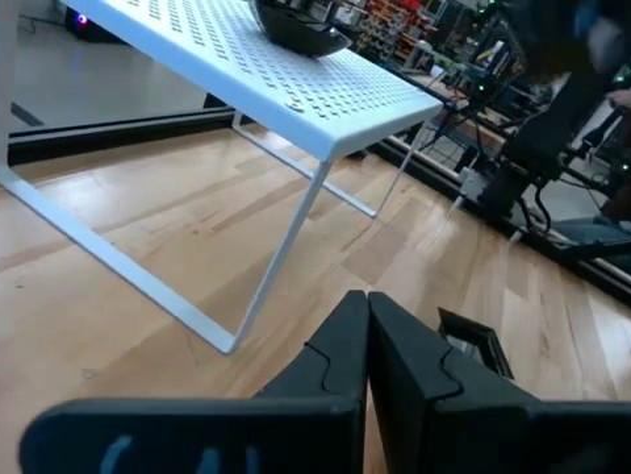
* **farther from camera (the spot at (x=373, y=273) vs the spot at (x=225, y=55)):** The spot at (x=373, y=273)
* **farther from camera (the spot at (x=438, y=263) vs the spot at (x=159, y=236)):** The spot at (x=438, y=263)
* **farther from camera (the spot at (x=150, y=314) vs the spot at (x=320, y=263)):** The spot at (x=320, y=263)
